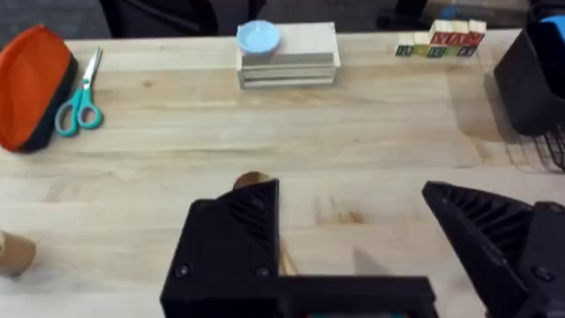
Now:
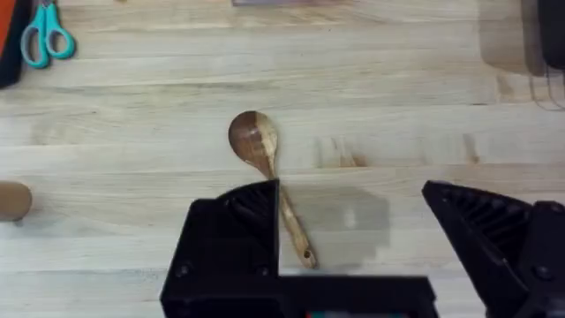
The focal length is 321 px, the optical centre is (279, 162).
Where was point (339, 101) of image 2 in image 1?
[334, 164]
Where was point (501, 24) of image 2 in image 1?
[471, 103]
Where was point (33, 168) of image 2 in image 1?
[42, 224]
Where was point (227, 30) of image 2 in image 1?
[235, 107]
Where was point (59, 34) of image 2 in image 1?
[90, 110]
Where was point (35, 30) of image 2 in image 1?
[70, 106]
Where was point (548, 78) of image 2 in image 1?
[521, 145]
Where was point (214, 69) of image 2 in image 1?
[223, 137]
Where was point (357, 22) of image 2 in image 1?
[347, 101]
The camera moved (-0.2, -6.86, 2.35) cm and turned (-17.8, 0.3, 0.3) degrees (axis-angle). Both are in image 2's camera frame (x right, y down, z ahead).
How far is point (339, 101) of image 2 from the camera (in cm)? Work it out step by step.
In image 1: (334, 164)
Lens distortion: small
With the camera's turn undone = (334, 164) rotated by (17.8, -0.3, -0.3) degrees = (335, 61)
Shift in y = 61 - 101 = -40 px
Pixels from centre = 61 - 162 = -101 px
Depth = (focal length * move down - pixels from centre * move ahead) / shift = (321 * (-6.86) - (-101) * 2.35) / (-40) = (-2202.06 - (-237.35)) / (-40) = -1964.71 / (-40) = 49.1 cm
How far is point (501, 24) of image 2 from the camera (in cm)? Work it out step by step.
In image 1: (471, 103)
Lens distortion: small
With the camera's turn undone = (471, 103) rotated by (17.8, -0.3, -0.3) degrees = (490, -11)
Shift in y = -11 - 24 = -35 px
Pixels from centre = -11 - 162 = -173 px
Depth = (focal length * move down - pixels from centre * move ahead) / shift = (321 * (-6.86) - (-173) * 2.35) / (-35) = (-2202.06 - (-406.55)) / (-35) = -1795.51 / (-35) = 51.3 cm
